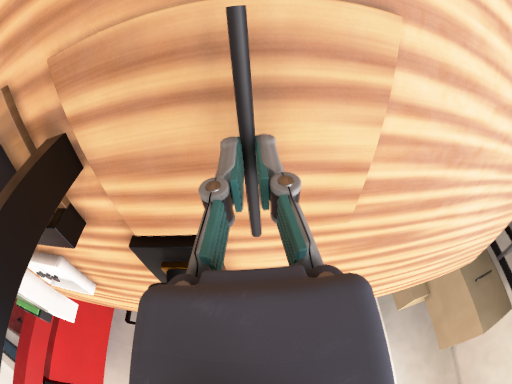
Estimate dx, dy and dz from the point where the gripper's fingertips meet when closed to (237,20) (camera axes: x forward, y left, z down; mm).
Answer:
(-55, 5, -63)

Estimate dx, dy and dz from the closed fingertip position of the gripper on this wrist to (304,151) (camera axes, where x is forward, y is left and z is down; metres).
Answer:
(0.058, -0.048, -0.019)

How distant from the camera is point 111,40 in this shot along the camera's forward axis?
0.359 feet

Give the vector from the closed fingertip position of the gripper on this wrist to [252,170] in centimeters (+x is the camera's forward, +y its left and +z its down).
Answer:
(1.0, -0.2, 0.3)

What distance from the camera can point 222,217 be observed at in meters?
0.100

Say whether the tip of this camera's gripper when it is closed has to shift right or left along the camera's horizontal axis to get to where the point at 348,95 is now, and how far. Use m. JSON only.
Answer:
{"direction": "right", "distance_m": 0.079}

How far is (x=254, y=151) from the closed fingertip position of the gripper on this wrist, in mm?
9

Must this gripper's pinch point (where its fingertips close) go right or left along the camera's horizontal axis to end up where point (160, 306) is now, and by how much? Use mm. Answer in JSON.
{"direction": "left", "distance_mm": 22}

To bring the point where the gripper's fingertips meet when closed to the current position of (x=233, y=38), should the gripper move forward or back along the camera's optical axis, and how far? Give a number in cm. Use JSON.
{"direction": "back", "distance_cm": 4.8}

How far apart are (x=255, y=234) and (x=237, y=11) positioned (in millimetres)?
172

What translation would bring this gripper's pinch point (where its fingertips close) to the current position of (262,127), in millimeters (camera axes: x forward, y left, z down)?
(40, -9, -36)

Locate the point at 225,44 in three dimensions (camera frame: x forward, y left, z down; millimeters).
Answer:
(126, 21, -102)

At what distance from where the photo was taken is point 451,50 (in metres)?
0.119

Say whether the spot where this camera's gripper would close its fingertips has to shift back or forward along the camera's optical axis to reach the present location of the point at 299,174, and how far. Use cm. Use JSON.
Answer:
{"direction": "forward", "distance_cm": 7.7}

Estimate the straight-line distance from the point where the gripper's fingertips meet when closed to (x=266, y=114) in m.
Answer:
0.056

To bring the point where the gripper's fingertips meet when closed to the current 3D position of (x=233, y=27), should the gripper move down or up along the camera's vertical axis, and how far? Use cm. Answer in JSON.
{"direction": "up", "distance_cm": 6.1}

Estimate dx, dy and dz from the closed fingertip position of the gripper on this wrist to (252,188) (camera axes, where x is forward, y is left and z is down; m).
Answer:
(0.022, -0.002, 0.015)

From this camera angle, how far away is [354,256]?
370mm
